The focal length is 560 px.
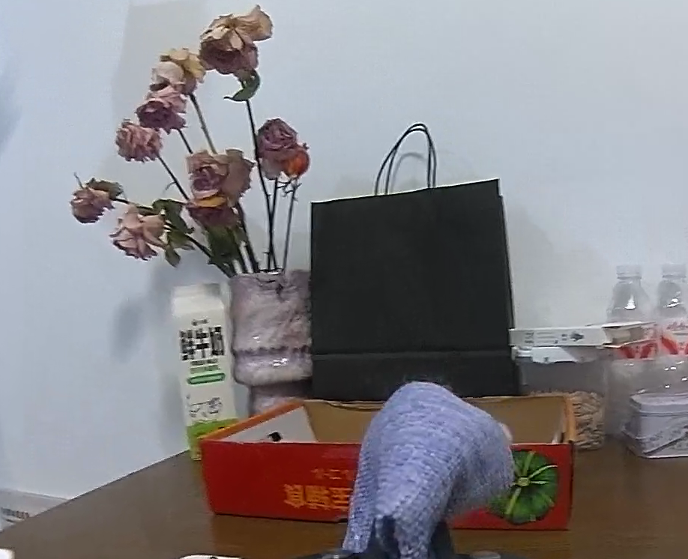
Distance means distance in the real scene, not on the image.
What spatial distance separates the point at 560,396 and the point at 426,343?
0.17 metres

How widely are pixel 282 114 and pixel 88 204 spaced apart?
0.33 meters

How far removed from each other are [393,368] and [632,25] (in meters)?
0.61

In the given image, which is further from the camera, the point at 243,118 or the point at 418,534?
the point at 243,118

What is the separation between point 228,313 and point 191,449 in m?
0.19

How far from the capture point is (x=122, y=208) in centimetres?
98.7

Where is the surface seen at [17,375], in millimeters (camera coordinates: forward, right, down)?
(1089, -741, 173)

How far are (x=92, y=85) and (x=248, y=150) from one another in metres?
0.46

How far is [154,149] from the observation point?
0.75 m

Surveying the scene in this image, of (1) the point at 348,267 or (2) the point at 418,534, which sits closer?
(2) the point at 418,534

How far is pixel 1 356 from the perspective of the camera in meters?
1.11

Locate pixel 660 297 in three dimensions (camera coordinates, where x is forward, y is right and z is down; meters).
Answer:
(0.645, 0.410, 0.009)

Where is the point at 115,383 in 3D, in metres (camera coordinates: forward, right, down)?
(0.975, -0.435, 0.176)

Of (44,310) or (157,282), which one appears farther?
(44,310)

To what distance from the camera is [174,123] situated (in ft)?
2.17

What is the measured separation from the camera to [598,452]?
56.3cm

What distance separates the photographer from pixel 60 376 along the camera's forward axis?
1.03 m

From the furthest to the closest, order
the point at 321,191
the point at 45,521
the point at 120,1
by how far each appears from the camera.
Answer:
the point at 120,1 → the point at 321,191 → the point at 45,521

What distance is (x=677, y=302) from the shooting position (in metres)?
0.63

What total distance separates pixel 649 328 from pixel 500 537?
367 millimetres

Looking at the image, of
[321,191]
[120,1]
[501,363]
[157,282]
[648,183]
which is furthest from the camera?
[120,1]

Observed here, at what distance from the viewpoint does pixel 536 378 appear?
62.1 cm

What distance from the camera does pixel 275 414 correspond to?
62.1 centimetres
